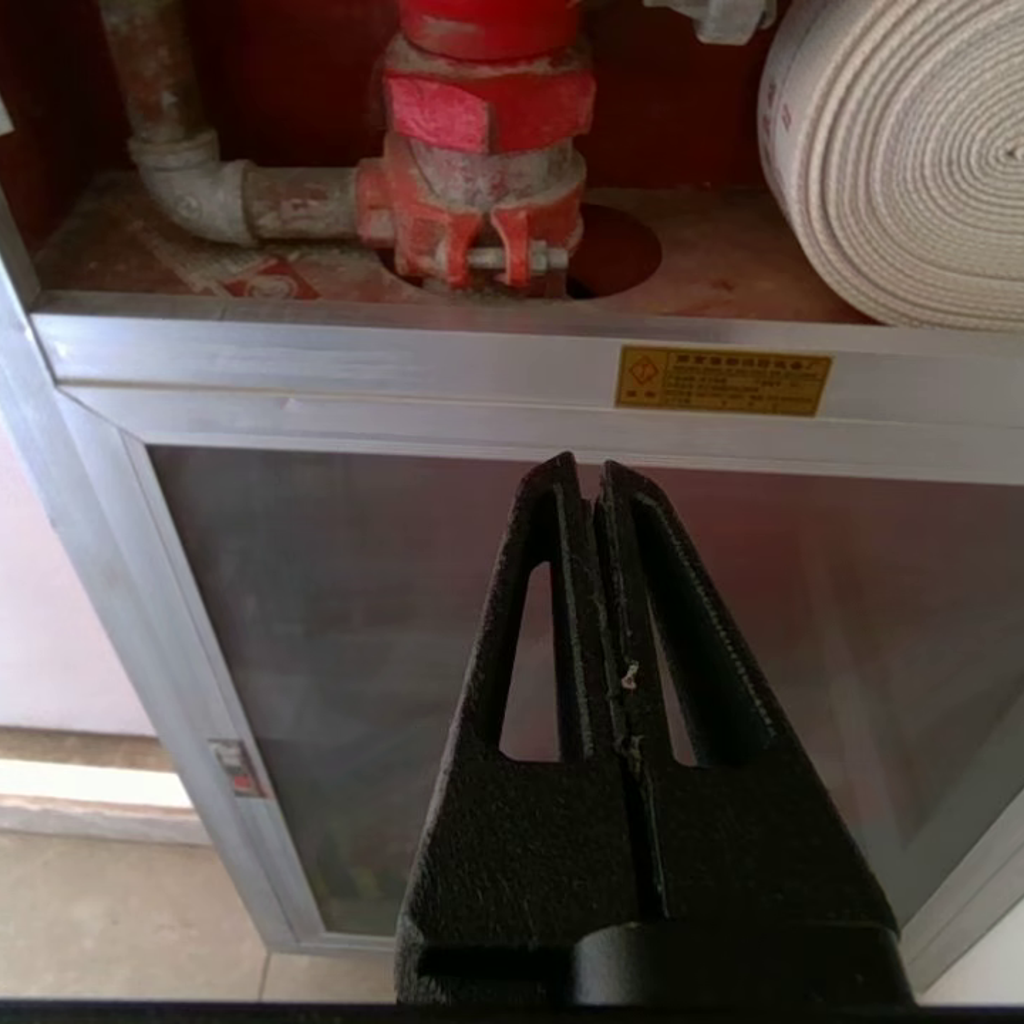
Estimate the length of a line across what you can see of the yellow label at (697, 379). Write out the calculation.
Real span ≈ 9.2 cm
Edge pixels: (616, 374), (824, 387)
Span in the image = √((824 - 616)² + (387 - 374)²) = 208 px
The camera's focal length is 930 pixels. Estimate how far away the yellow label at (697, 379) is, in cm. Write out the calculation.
Depth = focal length × real span / span in the image = 930 × 9.2 / 208 = 41.1 cm
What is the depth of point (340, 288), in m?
0.456
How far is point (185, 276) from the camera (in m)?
0.457
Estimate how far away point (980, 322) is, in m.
0.415
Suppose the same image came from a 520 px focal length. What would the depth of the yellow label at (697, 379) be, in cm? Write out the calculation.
Depth = focal length × real span / span in the image = 520 × 9.2 / 208 = 23.0 cm
